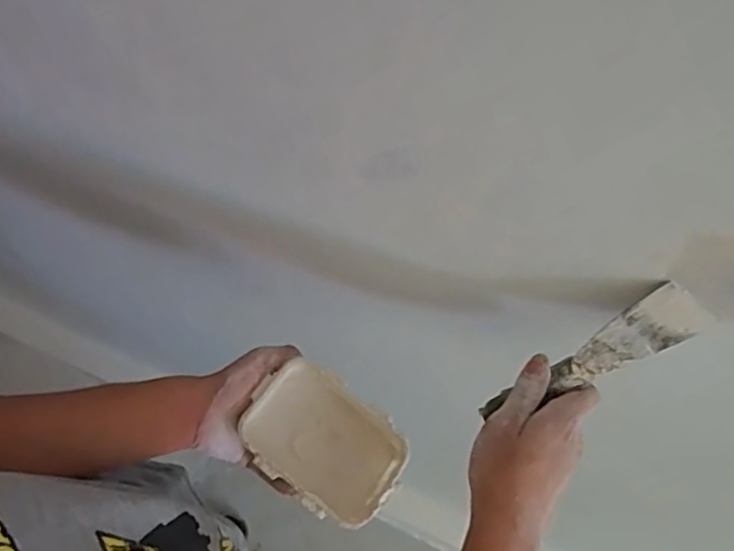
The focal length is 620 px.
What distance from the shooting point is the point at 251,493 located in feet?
4.732

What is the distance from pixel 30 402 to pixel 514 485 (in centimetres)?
37.0

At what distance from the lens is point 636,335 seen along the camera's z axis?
1.482 ft

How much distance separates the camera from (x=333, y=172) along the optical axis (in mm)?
450

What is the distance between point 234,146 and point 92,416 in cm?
24.5

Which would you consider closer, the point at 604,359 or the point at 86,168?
the point at 604,359

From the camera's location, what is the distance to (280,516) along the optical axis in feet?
4.710

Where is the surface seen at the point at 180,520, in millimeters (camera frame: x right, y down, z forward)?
(-129, 169, 425)

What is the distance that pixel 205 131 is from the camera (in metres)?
0.473

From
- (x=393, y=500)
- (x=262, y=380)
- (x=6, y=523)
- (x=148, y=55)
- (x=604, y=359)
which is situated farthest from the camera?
(x=393, y=500)

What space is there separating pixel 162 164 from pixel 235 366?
0.189 meters

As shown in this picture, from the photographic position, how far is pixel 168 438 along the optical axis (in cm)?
52.1

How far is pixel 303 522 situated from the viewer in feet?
4.700

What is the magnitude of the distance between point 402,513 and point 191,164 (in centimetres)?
114.7

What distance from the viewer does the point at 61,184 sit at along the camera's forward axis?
673 mm

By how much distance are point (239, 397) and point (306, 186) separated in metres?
0.199

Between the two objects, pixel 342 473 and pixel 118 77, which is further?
pixel 342 473

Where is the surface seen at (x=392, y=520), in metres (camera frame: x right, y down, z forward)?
(0.056, 0.560, 1.434)

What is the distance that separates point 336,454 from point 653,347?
285 millimetres

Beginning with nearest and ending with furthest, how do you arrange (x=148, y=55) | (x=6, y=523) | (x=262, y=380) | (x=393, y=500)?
(x=6, y=523) → (x=148, y=55) → (x=262, y=380) → (x=393, y=500)

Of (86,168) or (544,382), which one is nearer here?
(544,382)

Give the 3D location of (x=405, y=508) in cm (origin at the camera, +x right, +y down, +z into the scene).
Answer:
(8.5, 53.2, 144.1)

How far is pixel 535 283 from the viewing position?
1.548 ft
